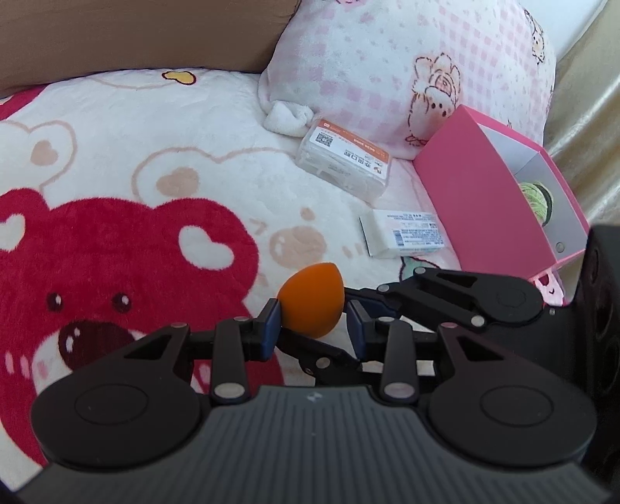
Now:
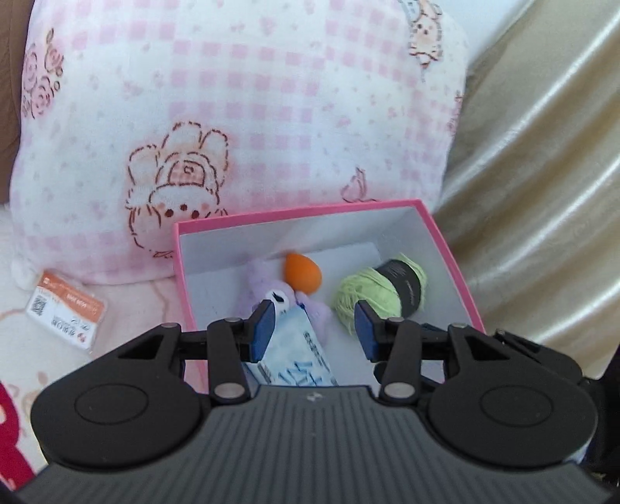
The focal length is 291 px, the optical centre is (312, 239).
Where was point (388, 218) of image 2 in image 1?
[525, 157]
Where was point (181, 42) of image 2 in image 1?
[442, 7]
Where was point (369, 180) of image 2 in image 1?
hidden
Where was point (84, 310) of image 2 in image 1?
[373, 153]
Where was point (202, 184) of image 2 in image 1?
[449, 95]
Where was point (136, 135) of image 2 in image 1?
[422, 48]
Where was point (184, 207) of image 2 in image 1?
[441, 106]
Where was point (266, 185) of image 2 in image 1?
hidden
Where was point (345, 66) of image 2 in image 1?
[507, 53]
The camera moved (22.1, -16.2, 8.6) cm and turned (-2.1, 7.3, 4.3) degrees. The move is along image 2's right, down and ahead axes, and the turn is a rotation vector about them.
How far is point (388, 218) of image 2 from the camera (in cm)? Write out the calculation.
Match in image 1: (525, 157)
Lens distortion: too large to triangulate
Depth by eye ≈ 35.5 cm
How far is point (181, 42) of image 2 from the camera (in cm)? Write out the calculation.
Match in image 1: (442, 7)
Lens distortion: too large to triangulate
Depth by eye ≈ 17.8 cm
